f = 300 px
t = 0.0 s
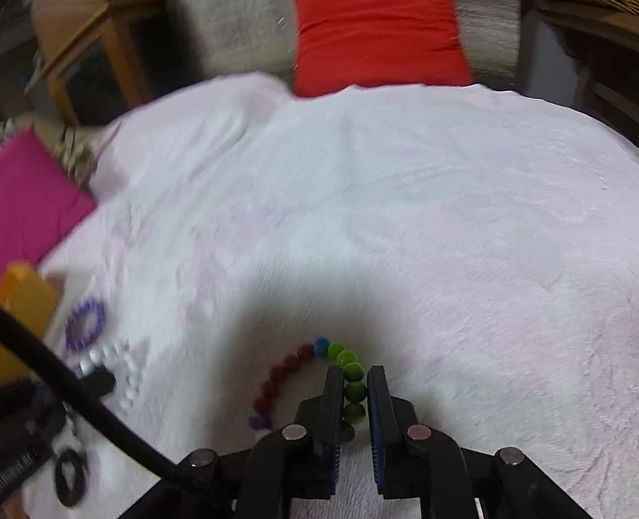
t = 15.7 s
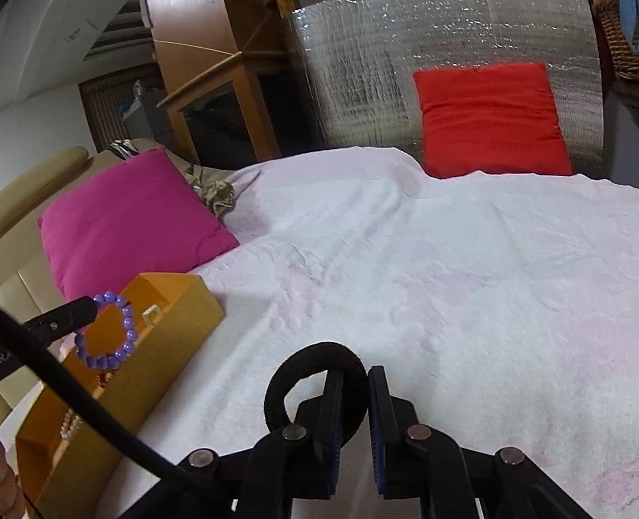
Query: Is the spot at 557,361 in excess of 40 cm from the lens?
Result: nope
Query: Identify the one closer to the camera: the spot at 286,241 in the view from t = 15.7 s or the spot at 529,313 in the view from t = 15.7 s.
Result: Pretty sure it's the spot at 529,313 in the view from t = 15.7 s.
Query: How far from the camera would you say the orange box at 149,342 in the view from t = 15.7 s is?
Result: Maybe 26.7 cm.
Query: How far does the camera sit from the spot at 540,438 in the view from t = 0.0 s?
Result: About 9.4 cm.
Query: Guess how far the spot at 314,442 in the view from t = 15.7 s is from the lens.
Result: About 7.2 cm from the camera.
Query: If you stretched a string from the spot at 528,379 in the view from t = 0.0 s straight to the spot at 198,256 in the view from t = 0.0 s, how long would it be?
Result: approx 24.1 cm
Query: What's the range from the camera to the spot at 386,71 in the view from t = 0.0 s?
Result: Somewhere near 54.6 cm.
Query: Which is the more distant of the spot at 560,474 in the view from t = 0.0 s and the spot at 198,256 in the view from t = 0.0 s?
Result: The spot at 198,256 in the view from t = 0.0 s is more distant.
